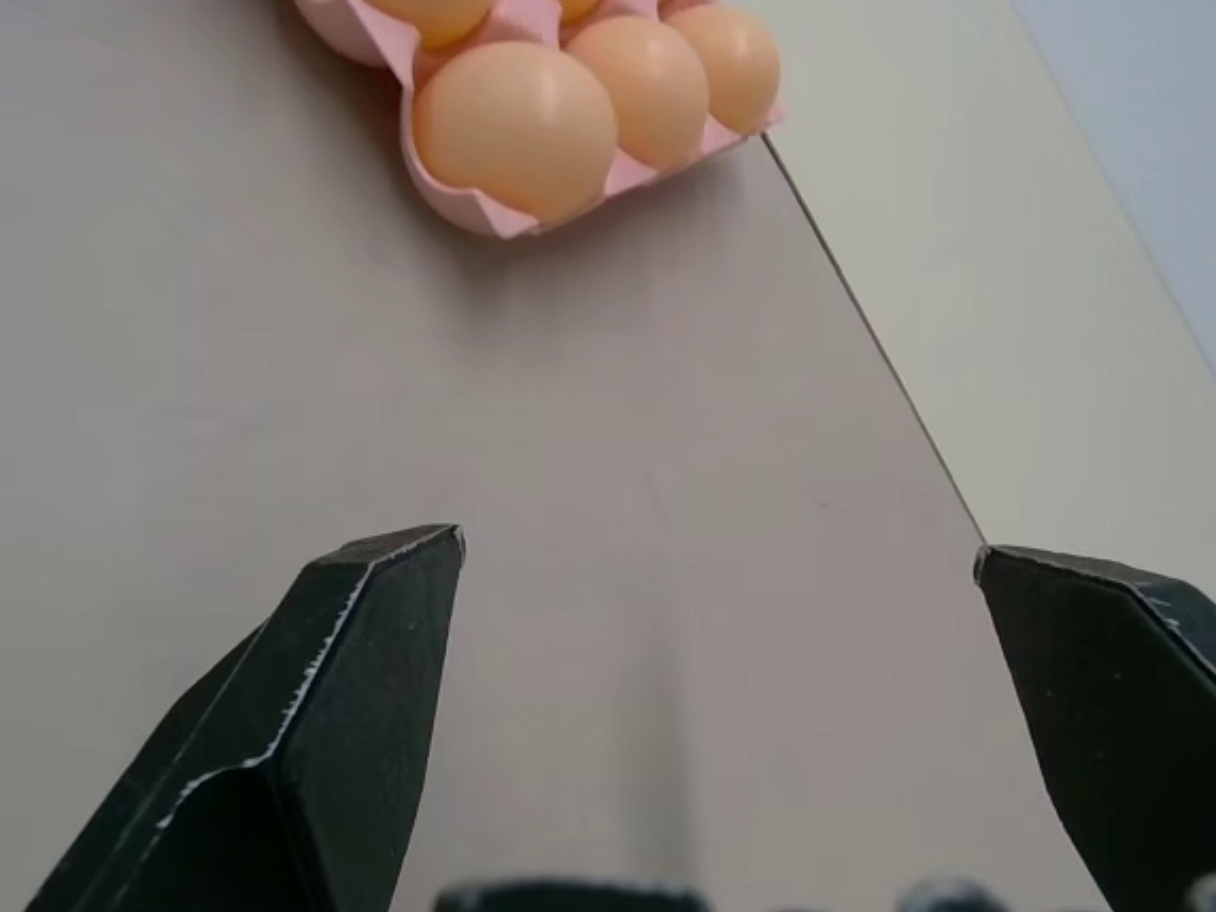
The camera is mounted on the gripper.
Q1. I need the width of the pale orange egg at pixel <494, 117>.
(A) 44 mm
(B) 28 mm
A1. A

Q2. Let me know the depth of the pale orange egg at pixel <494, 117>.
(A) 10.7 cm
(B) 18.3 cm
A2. B

